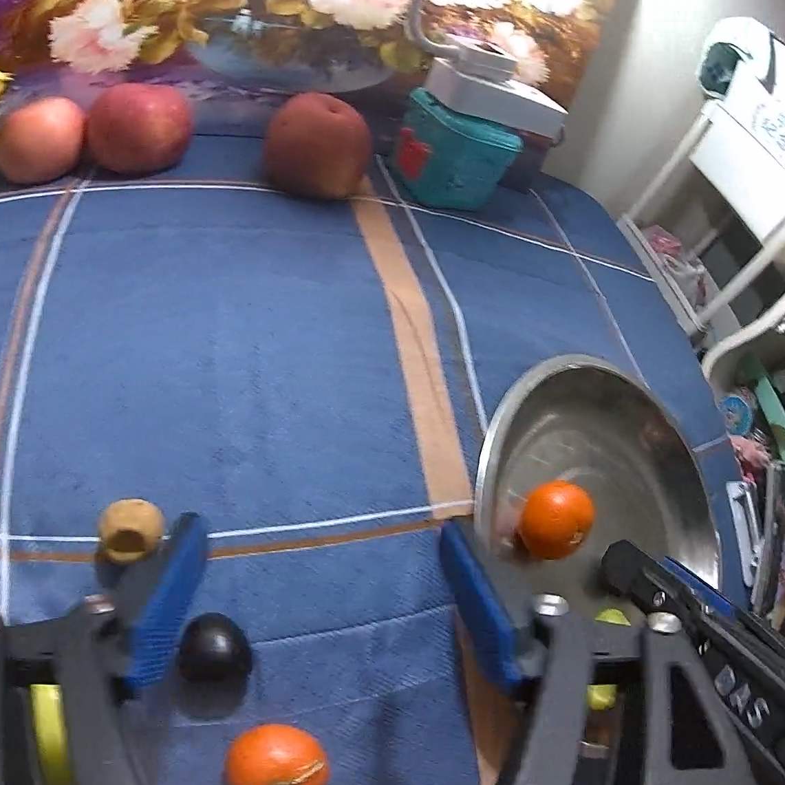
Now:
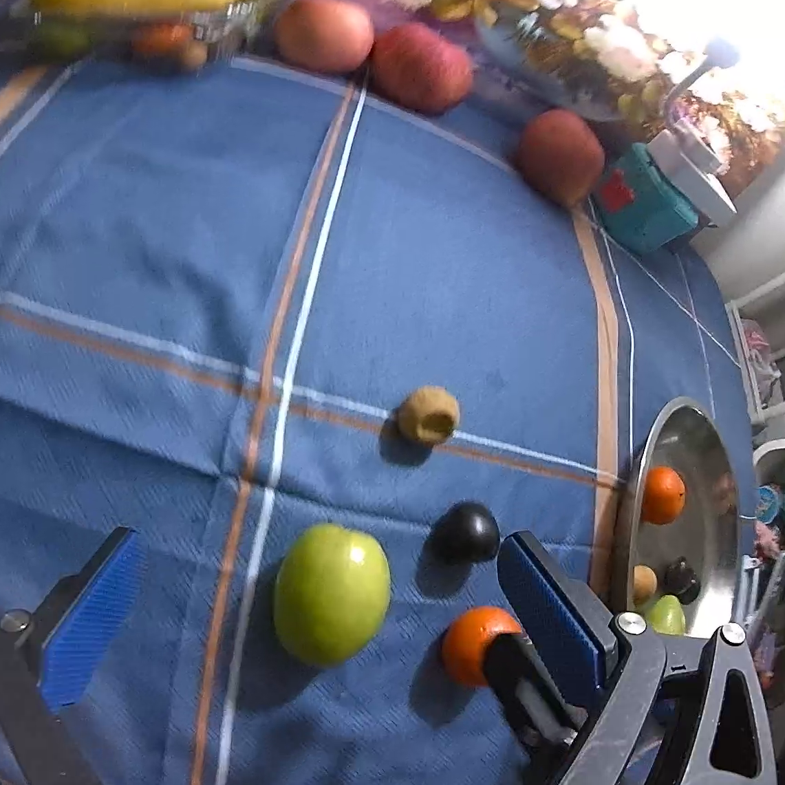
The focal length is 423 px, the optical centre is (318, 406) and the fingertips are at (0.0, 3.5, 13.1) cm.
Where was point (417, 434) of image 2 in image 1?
[114, 557]
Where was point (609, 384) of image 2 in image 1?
[429, 388]
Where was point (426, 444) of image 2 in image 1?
[131, 564]
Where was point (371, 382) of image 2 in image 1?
[77, 511]
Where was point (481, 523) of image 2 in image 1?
[224, 639]
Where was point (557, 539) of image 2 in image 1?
[379, 613]
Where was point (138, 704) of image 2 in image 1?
out of view
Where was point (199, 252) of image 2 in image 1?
out of view
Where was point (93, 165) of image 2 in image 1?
out of view
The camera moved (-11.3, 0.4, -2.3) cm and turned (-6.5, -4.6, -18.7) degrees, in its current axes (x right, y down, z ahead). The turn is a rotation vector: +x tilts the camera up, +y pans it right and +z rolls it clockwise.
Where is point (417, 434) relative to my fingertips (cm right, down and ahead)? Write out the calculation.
In image 1: (114, 557)
Lens distortion: too large to triangulate
Estimated depth ~ 16.6 cm
Right of the camera = (x - centre x) * depth / focal length = (417 - 318) * 16.6 / 423 = 3.9 cm
Down from the camera = (y - centre y) * depth / focal length = (434 - 406) * 16.6 / 423 = 1.1 cm
From the fingertips = (right, down, depth) - fingertips = (3.9, 1.1, 16.6) - (0.0, 3.5, 13.1) = (3.9, -2.4, 3.5) cm
Would the fingertips close on that exact spot? no
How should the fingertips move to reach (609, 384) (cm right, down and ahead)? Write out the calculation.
In image 1: (429, 388)
Lens distortion: too large to triangulate
Estimated depth ~ 23.0 cm
Right of the camera ~ 19.1 cm
Down from the camera ~ -1.4 cm
From the fingertips = (right, down, depth) - fingertips = (19.1, -1.4, 23.0) - (0.0, 3.5, 13.1) = (19.1, -4.9, 9.9) cm
Would the fingertips close on that exact spot? no
